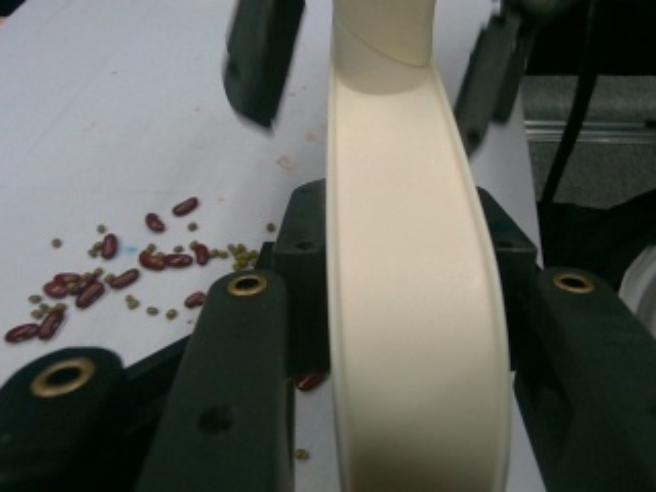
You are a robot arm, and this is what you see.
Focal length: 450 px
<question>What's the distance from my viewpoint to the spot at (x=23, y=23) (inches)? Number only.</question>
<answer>19</answer>
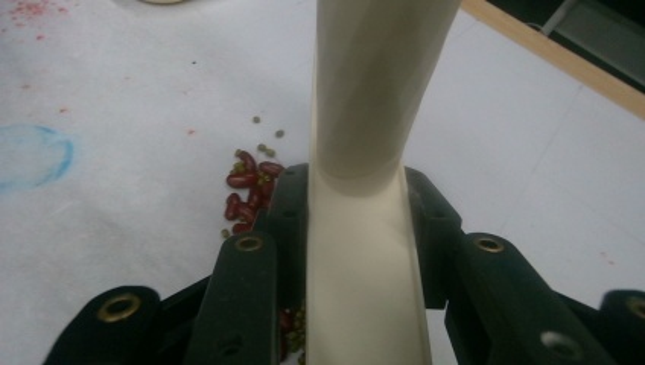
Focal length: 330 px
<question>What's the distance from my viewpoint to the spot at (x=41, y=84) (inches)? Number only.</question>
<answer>8</answer>
